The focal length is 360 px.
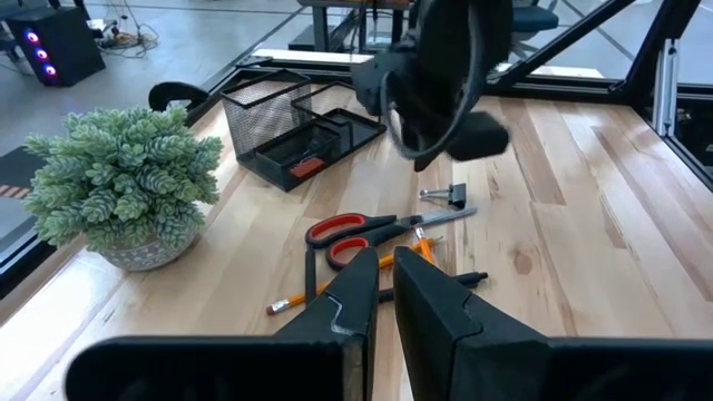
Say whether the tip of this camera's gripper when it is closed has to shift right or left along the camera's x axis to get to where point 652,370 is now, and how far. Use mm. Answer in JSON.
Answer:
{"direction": "right", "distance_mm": 19}

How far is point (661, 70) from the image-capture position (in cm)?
56.5

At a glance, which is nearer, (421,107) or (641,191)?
(421,107)

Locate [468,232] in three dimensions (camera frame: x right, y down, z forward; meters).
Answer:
(0.118, 0.031, 0.389)

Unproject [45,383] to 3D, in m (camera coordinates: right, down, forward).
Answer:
(-0.231, 0.133, 0.264)

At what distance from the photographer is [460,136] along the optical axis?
0.308m

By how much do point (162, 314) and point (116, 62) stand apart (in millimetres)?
3681

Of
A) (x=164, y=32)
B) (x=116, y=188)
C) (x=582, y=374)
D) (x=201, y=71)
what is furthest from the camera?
(x=164, y=32)

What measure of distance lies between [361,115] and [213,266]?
0.349 meters

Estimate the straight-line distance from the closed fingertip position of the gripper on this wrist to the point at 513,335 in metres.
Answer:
0.054

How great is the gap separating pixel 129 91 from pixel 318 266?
3005 millimetres

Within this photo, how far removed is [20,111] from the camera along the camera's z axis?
2.426 metres

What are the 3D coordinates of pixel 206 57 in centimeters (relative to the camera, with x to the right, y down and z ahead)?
(-136.1, -130.9, 320.2)

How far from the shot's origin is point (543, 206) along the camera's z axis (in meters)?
0.420

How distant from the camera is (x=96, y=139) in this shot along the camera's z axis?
274 mm

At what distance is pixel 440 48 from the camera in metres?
0.285

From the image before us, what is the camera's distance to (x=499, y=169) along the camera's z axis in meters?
0.478

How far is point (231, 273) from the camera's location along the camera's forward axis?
344 millimetres

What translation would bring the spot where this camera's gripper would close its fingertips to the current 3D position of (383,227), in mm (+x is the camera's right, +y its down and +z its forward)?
(16, 6, 273)

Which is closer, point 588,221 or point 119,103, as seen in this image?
point 588,221

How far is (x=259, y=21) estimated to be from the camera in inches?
159.05

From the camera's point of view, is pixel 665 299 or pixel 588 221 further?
pixel 588 221

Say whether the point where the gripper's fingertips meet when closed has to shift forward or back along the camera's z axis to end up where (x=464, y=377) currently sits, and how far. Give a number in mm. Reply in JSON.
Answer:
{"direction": "back", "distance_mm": 54}

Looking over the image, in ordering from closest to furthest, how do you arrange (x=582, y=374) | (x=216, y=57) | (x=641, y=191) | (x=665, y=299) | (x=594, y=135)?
(x=582, y=374), (x=665, y=299), (x=641, y=191), (x=594, y=135), (x=216, y=57)

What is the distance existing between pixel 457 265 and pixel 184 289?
10.15 inches

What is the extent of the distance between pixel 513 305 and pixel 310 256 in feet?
0.629

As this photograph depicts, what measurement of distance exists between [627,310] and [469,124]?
0.214 metres
